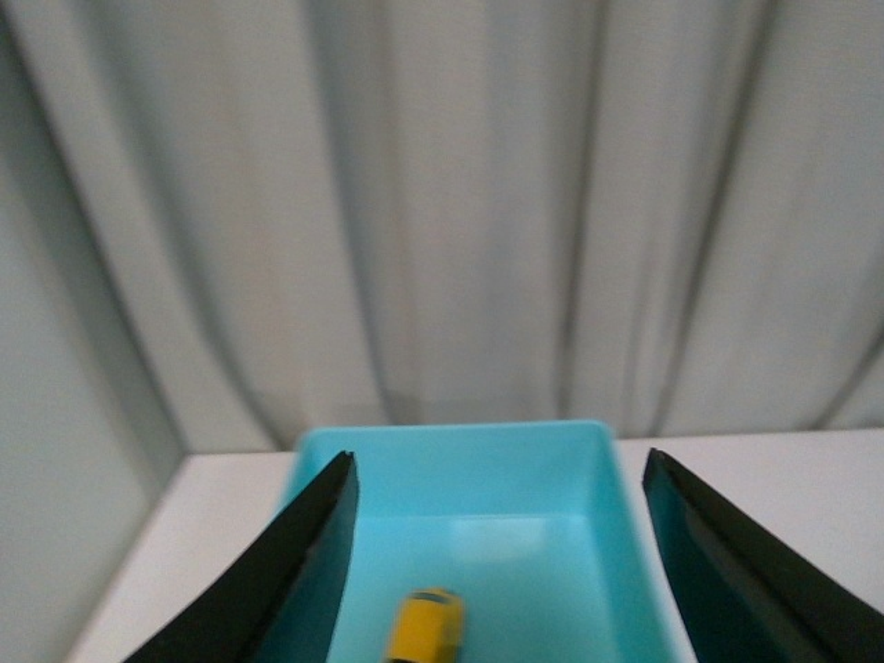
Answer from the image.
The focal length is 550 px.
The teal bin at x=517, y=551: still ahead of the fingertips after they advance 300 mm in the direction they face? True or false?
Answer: False.
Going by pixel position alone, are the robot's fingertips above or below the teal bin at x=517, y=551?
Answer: Above.
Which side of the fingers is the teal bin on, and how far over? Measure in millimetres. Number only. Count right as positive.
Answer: +55
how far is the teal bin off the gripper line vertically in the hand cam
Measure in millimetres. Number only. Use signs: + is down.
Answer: +316
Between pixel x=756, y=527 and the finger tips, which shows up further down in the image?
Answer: Pixel x=756, y=527.
